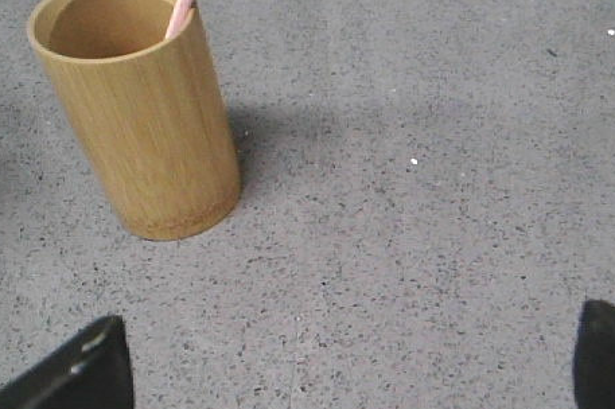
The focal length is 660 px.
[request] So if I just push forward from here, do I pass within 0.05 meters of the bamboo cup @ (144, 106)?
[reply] No.
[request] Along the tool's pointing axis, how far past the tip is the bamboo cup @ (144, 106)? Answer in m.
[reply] Approx. 0.203 meters.
